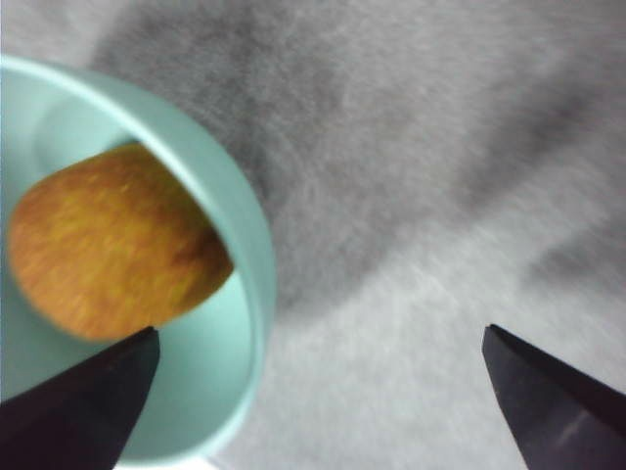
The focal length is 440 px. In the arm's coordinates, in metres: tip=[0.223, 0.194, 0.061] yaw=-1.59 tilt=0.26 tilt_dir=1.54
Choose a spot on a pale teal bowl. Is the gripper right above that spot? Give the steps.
Pale teal bowl: at (64, 115)
Going straight down, the gripper lands at: (350, 281)
Offset right in the image ≈ -0.084 m
Offset up in the image ≈ 0.056 m
Image right, in the arm's axes = (cos(yaw), sin(yaw)) = (cos(-1.59), sin(-1.59)) = (-0.019, -1.000)
Image up, in the arm's axes = (-sin(yaw), cos(yaw)) = (1.000, -0.019)
Move = offset right × image right + offset up × image up = -0.084 × (-0.019, -1.000) + 0.056 × (1.000, -0.019) = (0.058, 0.083) m
New position = tip + move = (0.223, 0.194) + (0.058, 0.083) = (0.281, 0.277) m
Length of the move = √(0.058² + 0.083²) = 0.101 m
Lined up (within 0.02 m)? 0.101 ≥ 0.02, so no
